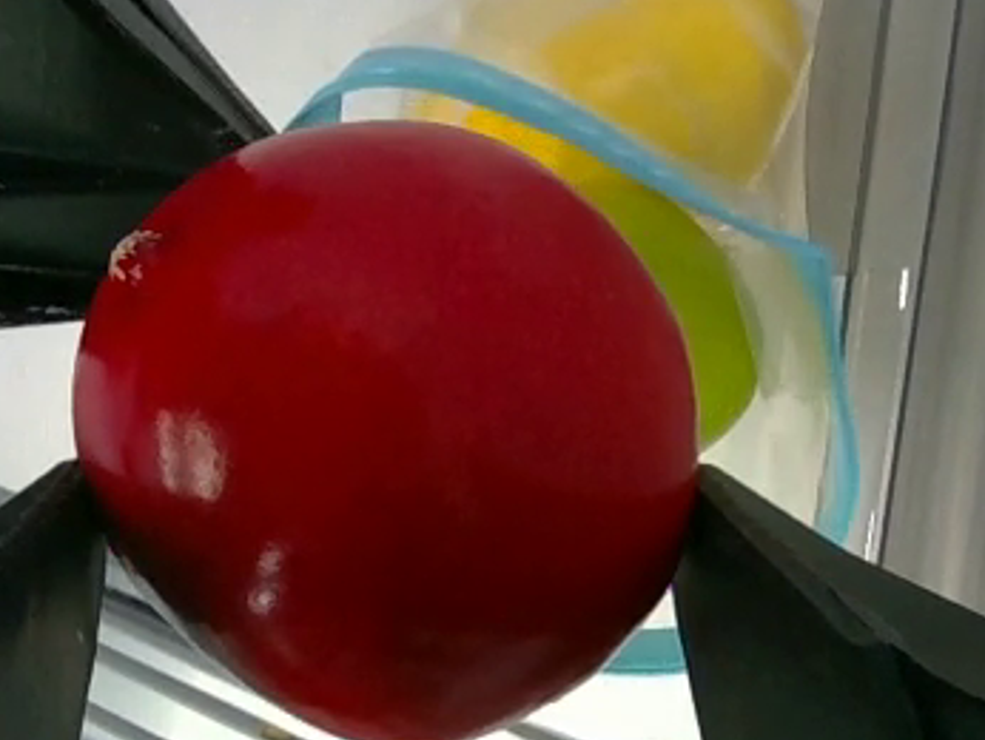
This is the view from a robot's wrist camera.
> 200 millimeters wide hole, the glossy red fruit pass or not
(yes/no)
Yes.
> How far away from the viewer does the glossy red fruit sit? Reply in plain English.
The glossy red fruit is at a depth of 111 millimeters.
